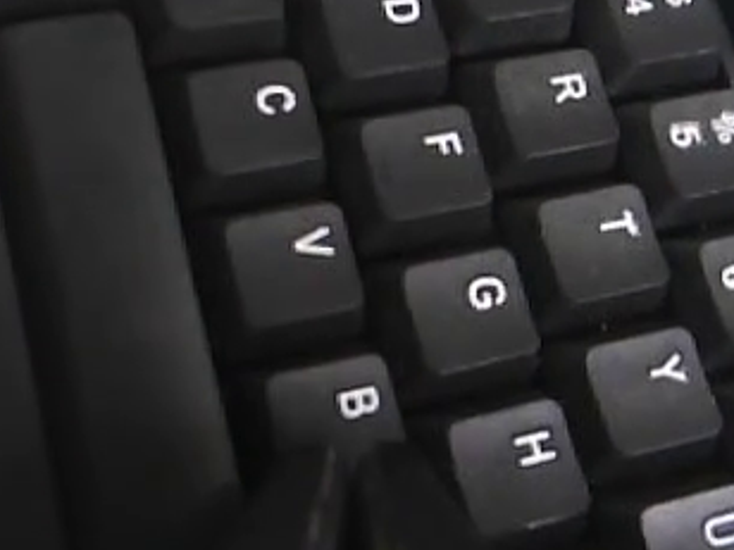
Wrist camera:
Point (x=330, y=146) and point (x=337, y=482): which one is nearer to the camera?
Point (x=337, y=482).

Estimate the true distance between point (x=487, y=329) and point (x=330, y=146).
Approx. 0.03 meters.

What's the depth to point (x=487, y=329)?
Approx. 0.14 meters.

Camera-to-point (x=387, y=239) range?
Approx. 0.14 meters.

